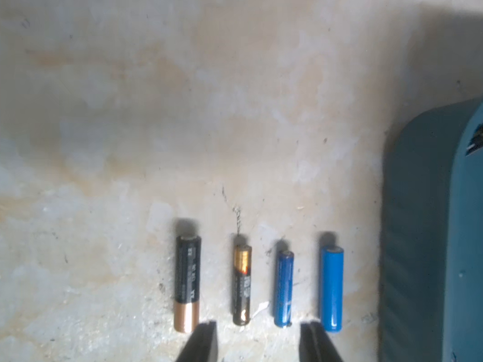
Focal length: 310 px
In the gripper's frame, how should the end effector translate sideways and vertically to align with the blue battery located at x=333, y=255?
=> Right by 1.6 inches and down by 1.7 inches.
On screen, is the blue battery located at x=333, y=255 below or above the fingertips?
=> Above.
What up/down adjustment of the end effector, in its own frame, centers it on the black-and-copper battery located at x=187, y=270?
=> Down by 1.3 inches.
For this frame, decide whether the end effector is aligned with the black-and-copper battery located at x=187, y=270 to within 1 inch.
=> Nope.
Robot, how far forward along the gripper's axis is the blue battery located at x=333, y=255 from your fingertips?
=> 3.2 inches.
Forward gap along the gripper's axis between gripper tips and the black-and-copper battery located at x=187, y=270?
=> 2.3 inches.
